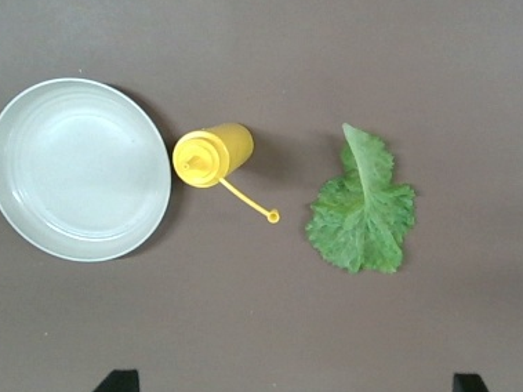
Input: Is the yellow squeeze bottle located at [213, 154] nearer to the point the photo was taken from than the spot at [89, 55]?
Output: yep
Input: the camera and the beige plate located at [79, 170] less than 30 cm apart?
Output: nope
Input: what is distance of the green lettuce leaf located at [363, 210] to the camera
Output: 56.2 cm
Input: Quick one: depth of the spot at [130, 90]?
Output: 59.6 cm
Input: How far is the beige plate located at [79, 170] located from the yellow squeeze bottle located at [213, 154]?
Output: 23.9 cm
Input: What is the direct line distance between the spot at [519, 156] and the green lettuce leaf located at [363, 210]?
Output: 17.9 cm
